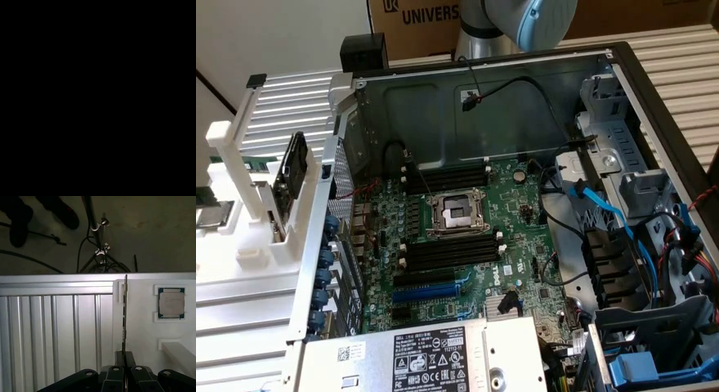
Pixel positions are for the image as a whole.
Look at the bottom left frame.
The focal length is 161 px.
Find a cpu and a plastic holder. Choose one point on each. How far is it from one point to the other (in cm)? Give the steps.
Cpu: at (171, 303), depth ≈ 26.6 cm
Plastic holder: at (145, 318), depth ≈ 27.8 cm
Offset across the image ≈ 5.0 cm
Depth offset = 27.8 - 26.6 = 1.2 cm
Total distance = √(offset across the image² + depth offset²) = √(5.0² + 1.2²) = 5.1 cm
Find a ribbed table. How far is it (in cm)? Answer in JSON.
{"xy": [43, 330], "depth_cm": 28.7}
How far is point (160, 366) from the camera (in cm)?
28.2
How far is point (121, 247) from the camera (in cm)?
114.1
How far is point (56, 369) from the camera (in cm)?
29.0
